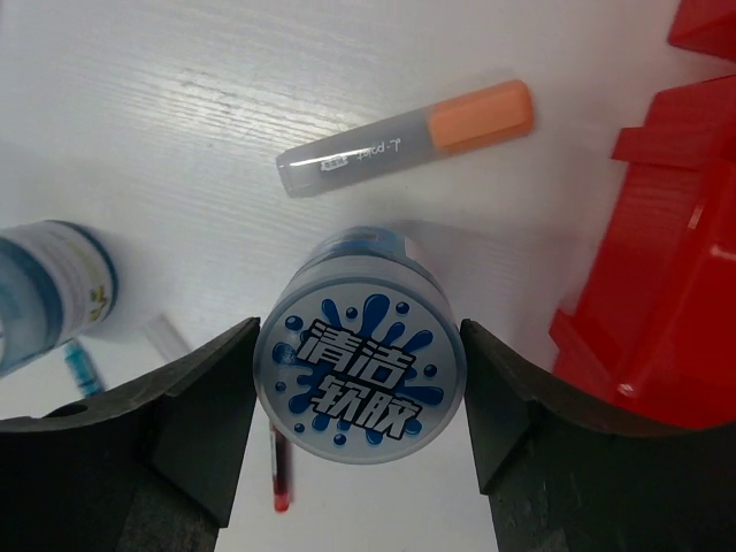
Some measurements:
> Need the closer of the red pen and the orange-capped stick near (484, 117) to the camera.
orange-capped stick
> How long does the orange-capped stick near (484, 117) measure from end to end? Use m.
0.118
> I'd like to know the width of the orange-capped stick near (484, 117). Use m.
0.023
